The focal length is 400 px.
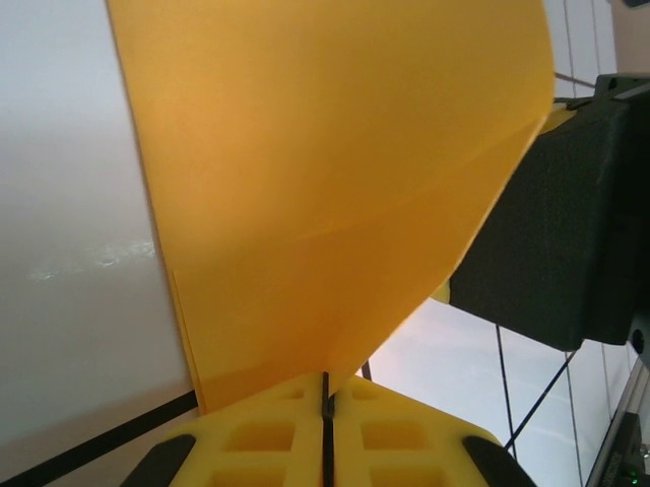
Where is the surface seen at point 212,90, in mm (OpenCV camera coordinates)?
(-25, -36, 92)

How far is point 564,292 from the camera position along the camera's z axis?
95 millimetres

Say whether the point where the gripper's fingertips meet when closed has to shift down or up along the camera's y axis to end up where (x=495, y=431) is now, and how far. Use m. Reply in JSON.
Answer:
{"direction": "down", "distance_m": 0.057}

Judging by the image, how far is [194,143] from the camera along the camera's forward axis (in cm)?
9.1

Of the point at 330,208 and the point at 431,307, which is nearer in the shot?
the point at 330,208

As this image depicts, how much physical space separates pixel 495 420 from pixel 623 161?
0.153 meters

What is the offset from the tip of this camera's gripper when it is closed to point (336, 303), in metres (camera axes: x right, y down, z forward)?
(0.002, -0.019, 0.009)

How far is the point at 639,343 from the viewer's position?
0.103 meters

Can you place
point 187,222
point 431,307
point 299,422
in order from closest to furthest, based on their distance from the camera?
point 299,422 < point 187,222 < point 431,307

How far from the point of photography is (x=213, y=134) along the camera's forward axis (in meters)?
0.093

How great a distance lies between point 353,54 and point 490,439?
3.37 inches

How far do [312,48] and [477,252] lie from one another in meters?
0.064

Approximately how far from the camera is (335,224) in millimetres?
106

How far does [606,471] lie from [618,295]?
0.332m

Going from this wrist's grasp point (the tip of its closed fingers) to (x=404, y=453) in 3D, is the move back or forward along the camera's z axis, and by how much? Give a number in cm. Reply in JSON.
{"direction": "back", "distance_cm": 3.4}

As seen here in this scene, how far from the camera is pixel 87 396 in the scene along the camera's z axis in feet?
0.250

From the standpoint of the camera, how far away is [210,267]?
92 mm

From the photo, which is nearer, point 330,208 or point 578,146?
point 578,146

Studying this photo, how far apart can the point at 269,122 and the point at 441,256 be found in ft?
0.175

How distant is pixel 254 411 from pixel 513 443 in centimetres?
19.3

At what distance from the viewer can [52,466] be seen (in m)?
0.072

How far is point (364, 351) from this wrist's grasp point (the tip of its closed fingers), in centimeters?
1.2

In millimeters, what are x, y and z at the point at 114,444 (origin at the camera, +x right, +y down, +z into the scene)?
(-41, 39, 79)

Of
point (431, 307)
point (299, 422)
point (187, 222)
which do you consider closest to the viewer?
point (299, 422)

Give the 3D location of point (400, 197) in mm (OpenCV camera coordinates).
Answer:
(20, -13, 104)

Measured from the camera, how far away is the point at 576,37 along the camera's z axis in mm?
340

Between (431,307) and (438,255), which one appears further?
(431,307)
